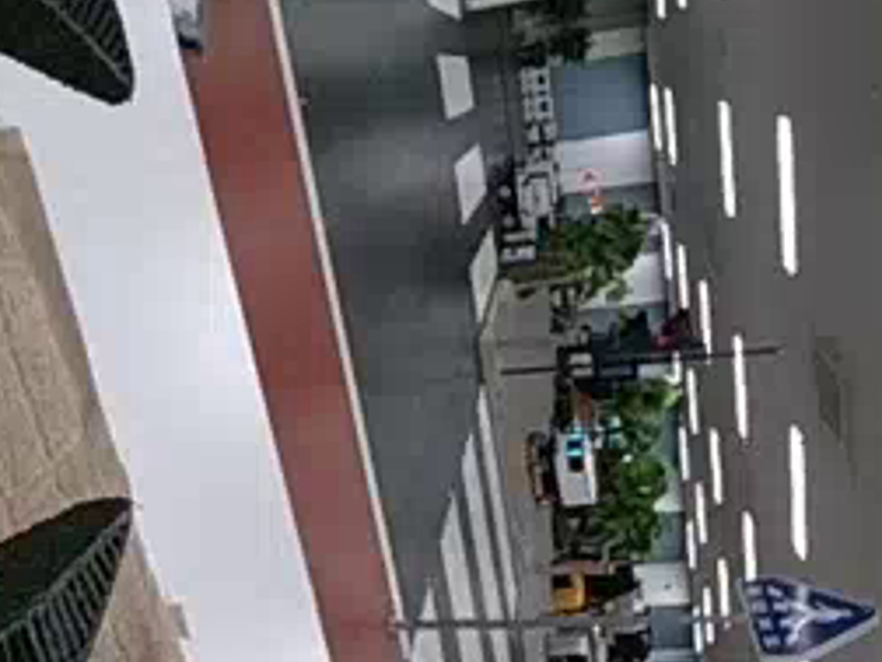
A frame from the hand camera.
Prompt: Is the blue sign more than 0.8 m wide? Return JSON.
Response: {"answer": false}

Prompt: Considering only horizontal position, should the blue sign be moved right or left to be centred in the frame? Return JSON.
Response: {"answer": "left"}

